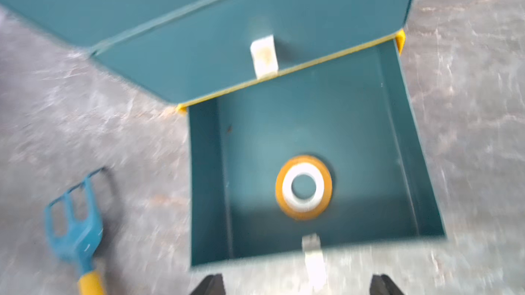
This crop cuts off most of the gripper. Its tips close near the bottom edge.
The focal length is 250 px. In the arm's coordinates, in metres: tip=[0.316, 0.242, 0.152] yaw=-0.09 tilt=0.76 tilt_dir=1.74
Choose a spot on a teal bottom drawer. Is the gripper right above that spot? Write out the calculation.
Teal bottom drawer: at (333, 111)
Spot straight below the gripper: (330, 251)
Gap right in the image ≈ 0.007 m
Gap up in the image ≈ 0.125 m
Image right, in the arm's axes = (cos(yaw), sin(yaw)) = (cos(-0.09), sin(-0.09)) = (0.996, -0.090)
Image up, in the arm's axes = (-sin(yaw), cos(yaw)) = (0.090, 0.996)
Move = gap right × image right + gap up × image up = 0.007 × (0.996, -0.090) + 0.125 × (0.090, 0.996) = (0.018, 0.124) m
Goal = tip + move = (0.316, 0.242) + (0.018, 0.124) = (0.334, 0.366) m
Distance to move = √(0.018² + 0.124²) = 0.125 m
Lined up (within 0.02 m)? 0.125 ≥ 0.02, so no
